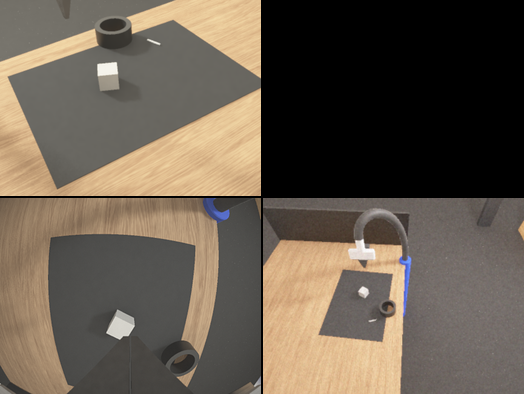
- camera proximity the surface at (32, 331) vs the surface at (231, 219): the surface at (32, 331)
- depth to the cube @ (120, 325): 255 millimetres
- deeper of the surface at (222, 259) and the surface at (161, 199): the surface at (222, 259)
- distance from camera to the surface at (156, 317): 301 millimetres
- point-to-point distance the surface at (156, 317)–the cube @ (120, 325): 98 millimetres
